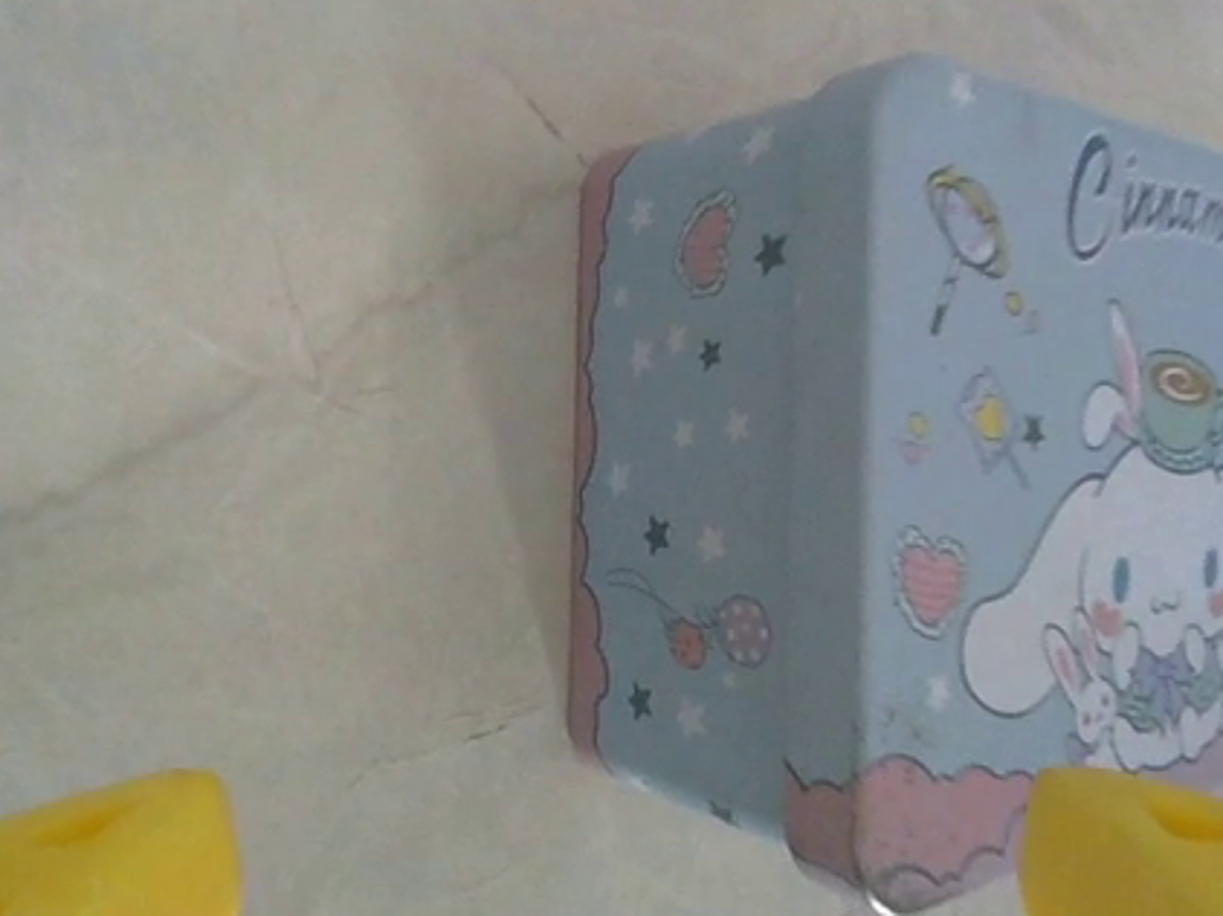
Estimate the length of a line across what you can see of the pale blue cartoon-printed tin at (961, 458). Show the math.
Real span ≈ 12.6 cm
Endpoints: (950, 895), (971, 75)
Span in the image = sqrt((971 - 950)^2 + (895 - 75)^2) = 820 px
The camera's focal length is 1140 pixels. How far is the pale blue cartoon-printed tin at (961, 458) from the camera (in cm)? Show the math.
Distance = focal length * real span / span in the image = 1140 * 12.6 / 820 = 17.5 cm
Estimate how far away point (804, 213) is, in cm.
17.4
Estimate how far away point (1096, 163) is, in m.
0.197
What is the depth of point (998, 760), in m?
0.181
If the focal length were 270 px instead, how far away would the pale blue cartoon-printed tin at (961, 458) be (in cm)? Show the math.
Distance = focal length * real span / span in the image = 270 * 12.6 / 820 = 4.1 cm
